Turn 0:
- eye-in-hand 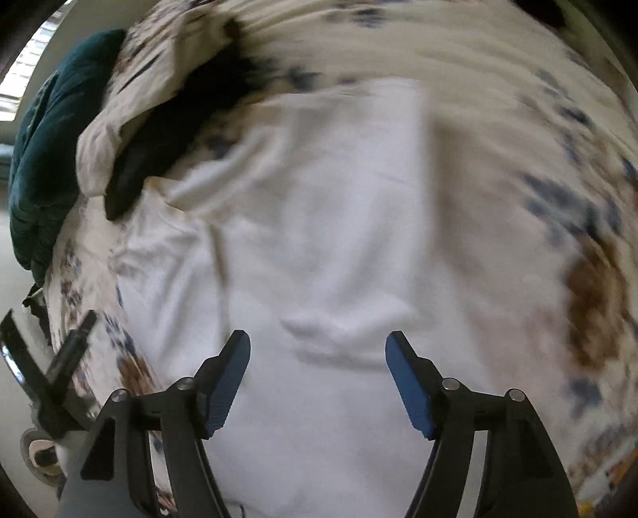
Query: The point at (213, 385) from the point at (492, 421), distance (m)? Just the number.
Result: 0.095
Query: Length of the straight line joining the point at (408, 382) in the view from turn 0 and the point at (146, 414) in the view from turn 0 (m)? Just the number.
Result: 0.094
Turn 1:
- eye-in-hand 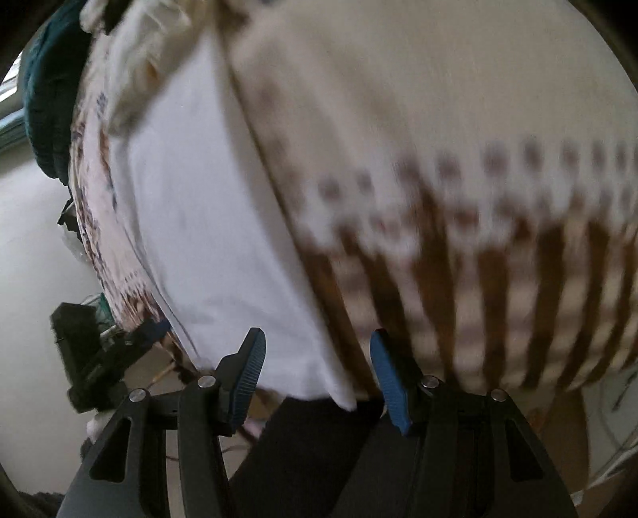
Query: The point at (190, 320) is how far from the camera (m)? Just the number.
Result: 0.261
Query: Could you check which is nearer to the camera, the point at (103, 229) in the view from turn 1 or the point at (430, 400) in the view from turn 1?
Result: point at (430, 400) in the view from turn 1
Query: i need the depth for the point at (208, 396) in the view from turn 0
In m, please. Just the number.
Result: 0.065
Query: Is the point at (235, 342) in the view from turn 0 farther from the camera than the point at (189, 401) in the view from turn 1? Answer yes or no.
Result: Yes
